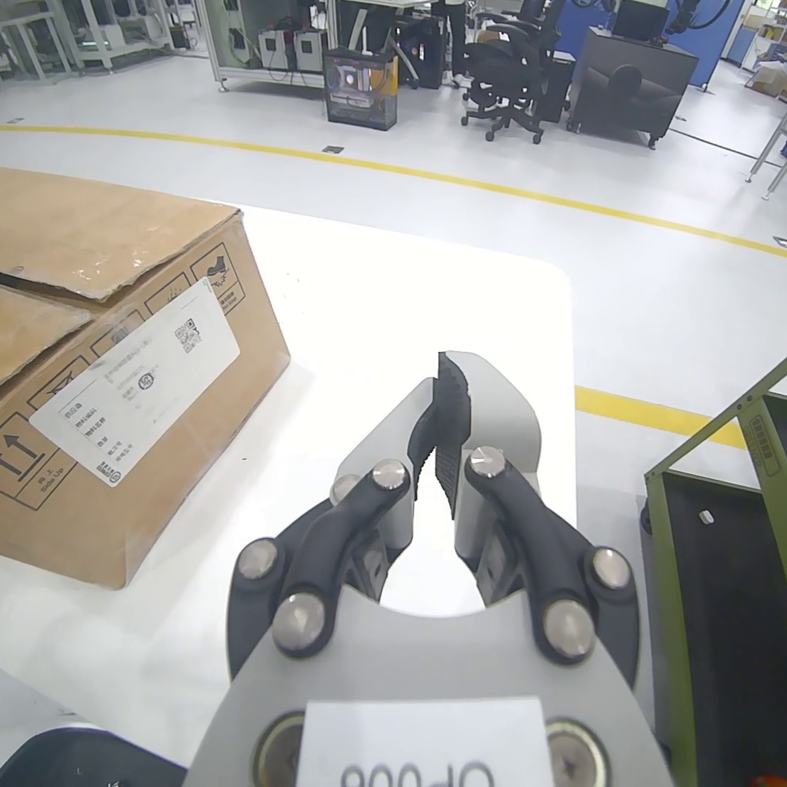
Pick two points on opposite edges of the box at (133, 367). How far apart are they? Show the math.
Real span ≈ 28.4 cm
Edges: (133, 189), (133, 575)
Span in pixels = 575 − 189 = 386 px
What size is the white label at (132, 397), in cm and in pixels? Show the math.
Real span ≈ 13.0 cm
Edges: (69, 454), (224, 314)
Span in pixels = √((224 − 69)² + (454 − 314)²) = 209 px
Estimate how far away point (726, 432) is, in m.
1.18
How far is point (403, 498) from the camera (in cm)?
8.4
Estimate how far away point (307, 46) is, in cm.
267.5
